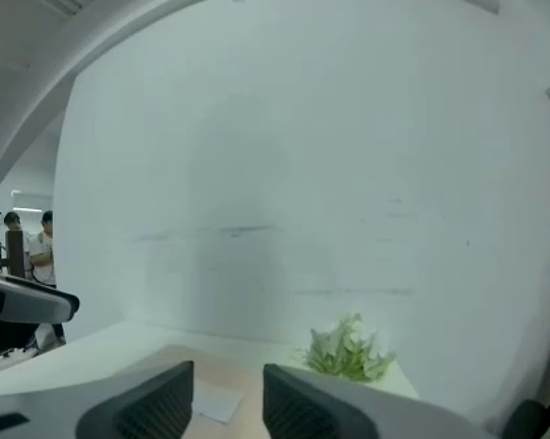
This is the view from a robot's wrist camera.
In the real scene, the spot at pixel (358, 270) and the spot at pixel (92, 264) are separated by 35.9in, point to point.
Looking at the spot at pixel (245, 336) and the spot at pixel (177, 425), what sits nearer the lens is the spot at pixel (177, 425).
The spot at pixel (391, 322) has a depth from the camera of 16.6in.
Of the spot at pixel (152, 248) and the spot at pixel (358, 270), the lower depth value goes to the spot at pixel (358, 270).
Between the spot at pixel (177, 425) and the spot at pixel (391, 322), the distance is 20.2in.
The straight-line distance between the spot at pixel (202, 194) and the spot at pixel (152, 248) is 9.2in.
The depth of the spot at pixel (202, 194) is 20.9in.
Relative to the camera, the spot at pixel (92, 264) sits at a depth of 22.2in.
